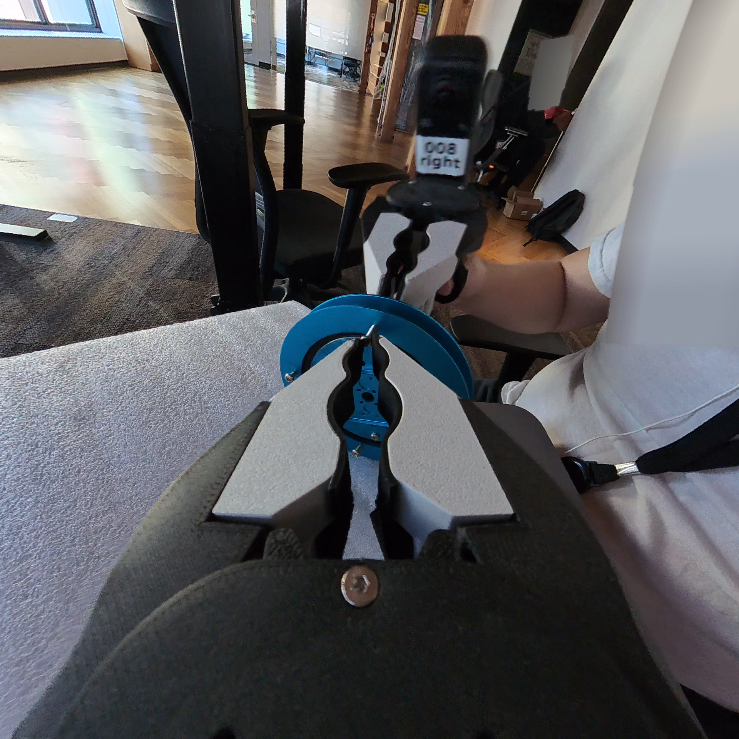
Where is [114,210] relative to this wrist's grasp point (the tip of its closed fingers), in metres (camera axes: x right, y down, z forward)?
(-1.484, -0.910, 1.653)

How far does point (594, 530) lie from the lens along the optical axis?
0.833ft

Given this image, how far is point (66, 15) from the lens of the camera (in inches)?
156.28

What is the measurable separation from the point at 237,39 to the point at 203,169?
162 mm

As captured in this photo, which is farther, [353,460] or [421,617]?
[353,460]

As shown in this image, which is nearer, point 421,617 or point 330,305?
point 421,617

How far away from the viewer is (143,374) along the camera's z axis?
0.804ft

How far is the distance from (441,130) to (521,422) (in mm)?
246

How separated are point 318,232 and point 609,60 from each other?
3482 mm

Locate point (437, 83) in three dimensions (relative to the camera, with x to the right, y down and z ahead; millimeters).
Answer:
(44, -183, 198)

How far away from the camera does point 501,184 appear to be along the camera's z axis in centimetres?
337.7

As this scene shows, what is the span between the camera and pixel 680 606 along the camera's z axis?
8.67 inches

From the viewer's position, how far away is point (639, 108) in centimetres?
229.6

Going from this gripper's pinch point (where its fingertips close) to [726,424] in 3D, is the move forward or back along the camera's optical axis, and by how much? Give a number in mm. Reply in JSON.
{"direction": "forward", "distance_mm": 44}

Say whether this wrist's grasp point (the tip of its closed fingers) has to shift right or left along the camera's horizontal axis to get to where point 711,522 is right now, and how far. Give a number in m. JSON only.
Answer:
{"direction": "right", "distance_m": 0.230}

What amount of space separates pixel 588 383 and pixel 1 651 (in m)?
0.42

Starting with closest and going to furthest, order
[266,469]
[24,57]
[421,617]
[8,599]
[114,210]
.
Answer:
1. [421,617]
2. [266,469]
3. [8,599]
4. [114,210]
5. [24,57]

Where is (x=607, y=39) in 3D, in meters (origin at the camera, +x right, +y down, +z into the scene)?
(2.708, -3.760, 3.532)

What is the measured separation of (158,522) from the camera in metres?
0.06

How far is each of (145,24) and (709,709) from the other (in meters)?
1.39

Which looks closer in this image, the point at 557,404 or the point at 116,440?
the point at 116,440

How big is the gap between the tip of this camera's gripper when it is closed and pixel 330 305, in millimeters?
31

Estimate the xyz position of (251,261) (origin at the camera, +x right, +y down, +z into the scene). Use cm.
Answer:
(-22.4, -20.4, 58.6)

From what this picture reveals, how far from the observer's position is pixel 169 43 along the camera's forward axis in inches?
28.32

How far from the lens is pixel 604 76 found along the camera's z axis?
104.89 inches

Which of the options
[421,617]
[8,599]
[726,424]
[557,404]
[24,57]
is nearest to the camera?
[421,617]

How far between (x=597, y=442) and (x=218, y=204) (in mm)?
604
